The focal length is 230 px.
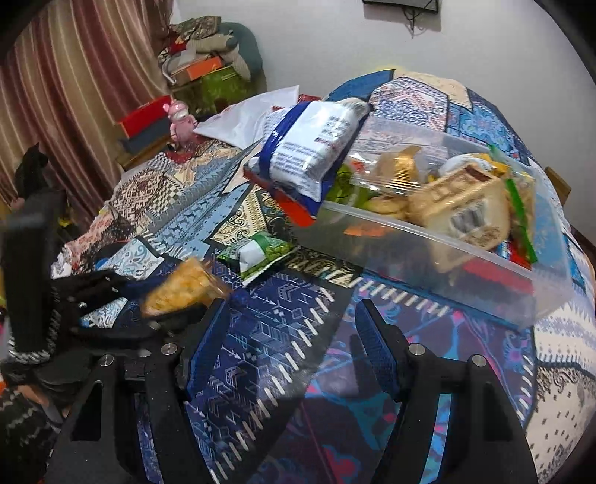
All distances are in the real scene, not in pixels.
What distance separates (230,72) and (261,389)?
1634mm

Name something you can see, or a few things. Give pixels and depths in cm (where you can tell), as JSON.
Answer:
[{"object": "blue-and-white bag", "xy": [309, 149], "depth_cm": 13.6}, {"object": "clear plastic bin", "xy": [466, 261]}, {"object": "pink toy", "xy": [181, 123], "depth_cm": 79.2}, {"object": "patterned bedspread", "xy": [261, 335], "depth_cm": 16.5}]

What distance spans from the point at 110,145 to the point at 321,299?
1711mm

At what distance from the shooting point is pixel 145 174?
66.2 cm

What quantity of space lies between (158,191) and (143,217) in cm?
9.2

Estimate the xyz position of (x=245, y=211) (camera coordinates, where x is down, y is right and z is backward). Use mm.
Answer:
(-43, -55, -274)

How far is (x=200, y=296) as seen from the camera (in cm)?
15.8

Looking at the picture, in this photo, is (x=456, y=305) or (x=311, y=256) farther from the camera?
(x=311, y=256)

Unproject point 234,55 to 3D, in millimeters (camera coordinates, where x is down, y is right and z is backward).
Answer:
(-1246, -367, -1079)

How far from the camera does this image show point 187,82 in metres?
1.05

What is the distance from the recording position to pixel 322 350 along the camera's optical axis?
15.1 cm

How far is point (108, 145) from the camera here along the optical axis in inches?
42.24

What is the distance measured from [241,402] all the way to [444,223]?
18.3 cm

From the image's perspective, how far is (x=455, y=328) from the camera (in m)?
0.14

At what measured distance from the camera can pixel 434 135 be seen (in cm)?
19.5

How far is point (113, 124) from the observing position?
3.395 ft

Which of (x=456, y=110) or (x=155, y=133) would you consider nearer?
(x=456, y=110)

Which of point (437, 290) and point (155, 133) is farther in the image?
point (155, 133)
